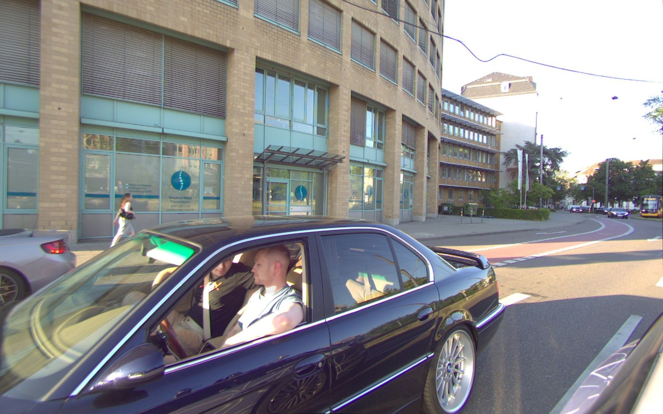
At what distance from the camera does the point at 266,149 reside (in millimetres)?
13156

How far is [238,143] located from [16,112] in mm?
6336

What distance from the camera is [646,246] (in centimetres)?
1347

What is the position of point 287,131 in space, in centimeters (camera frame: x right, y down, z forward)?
(-176, -307, 1531)

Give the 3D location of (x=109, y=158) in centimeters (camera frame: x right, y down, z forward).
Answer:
(-703, -138, 1111)

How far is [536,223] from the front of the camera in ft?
95.1

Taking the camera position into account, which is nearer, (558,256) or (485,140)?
(558,256)

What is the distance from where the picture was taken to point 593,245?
1369 cm

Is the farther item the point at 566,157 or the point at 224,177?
the point at 566,157

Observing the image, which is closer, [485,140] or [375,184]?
[375,184]

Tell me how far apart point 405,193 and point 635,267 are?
1575 cm

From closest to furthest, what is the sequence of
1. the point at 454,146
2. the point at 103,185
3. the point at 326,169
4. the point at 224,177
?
1. the point at 103,185
2. the point at 224,177
3. the point at 326,169
4. the point at 454,146

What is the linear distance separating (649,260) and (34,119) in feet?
60.0

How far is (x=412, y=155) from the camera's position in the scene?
25.0m

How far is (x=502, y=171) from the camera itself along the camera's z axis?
202ft

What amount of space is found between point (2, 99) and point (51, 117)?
1.46 metres

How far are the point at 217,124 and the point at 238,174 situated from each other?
2.07 meters

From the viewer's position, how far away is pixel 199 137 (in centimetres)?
1276

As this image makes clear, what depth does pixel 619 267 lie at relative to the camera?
8692 mm

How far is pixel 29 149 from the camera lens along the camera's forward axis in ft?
32.9

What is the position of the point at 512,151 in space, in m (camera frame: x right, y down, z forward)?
(29.52, -7.93, 54.52)

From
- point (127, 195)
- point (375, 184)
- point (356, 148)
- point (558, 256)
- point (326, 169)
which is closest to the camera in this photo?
point (127, 195)

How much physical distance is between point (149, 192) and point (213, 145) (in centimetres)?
282
